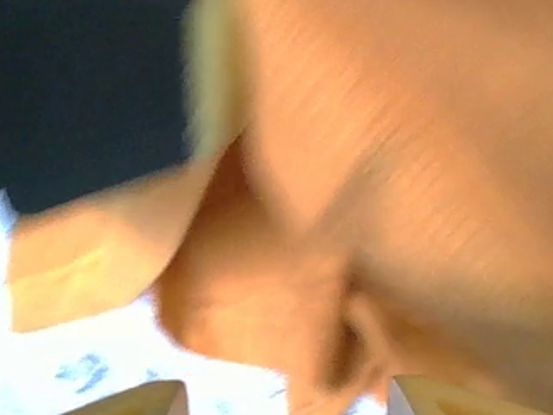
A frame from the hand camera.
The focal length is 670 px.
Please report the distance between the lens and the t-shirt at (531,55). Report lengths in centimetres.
around 23.1 cm

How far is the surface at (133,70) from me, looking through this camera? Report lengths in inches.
around 3.6 in

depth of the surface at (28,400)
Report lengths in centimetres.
around 28.8 cm

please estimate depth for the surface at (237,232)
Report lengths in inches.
around 10.3 in

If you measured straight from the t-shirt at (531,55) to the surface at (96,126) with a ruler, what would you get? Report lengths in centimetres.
around 18.2 cm

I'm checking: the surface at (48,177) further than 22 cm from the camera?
no

